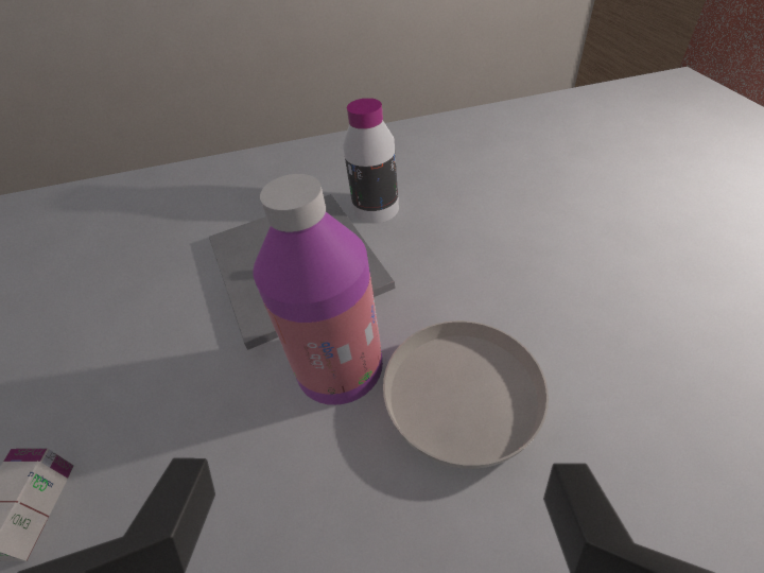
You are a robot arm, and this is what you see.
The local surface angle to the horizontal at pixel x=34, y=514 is 90°.
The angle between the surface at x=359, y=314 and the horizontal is 90°.
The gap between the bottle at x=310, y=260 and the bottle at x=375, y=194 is 13.2 centimetres.
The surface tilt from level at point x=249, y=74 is 90°.
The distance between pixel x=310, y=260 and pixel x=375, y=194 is 20.6 centimetres.
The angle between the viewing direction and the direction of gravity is 43°.
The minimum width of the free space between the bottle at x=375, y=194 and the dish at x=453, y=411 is 14.9 centimetres.
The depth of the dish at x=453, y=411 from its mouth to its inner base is 1.3 centimetres.
